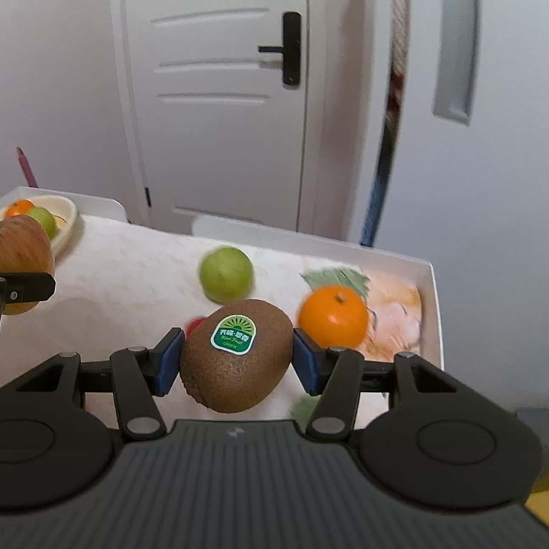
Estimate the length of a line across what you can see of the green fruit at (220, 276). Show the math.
Physical size ≈ 5.0 cm
Edges: (200, 283), (252, 266)
Apparent size = √((252 − 200)² + (283 − 266)²) = 55 px
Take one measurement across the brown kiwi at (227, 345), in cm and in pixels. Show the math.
Physical size ≈ 4.1 cm
Edges: (201, 322), (274, 387)
Apparent size = √((274 − 201)² + (387 − 322)²) = 98 px
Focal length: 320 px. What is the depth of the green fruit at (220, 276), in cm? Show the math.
Depth = focal length × physical size ÷ apparent size = 320 × 5.0 ÷ 55 = 29.1 cm
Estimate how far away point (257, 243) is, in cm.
34.8
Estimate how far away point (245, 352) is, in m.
0.12
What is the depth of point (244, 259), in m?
0.29
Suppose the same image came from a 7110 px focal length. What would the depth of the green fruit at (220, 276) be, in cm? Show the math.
Depth = focal length × physical size ÷ apparent size = 7110 × 5.0 ÷ 55 = 646.4 cm
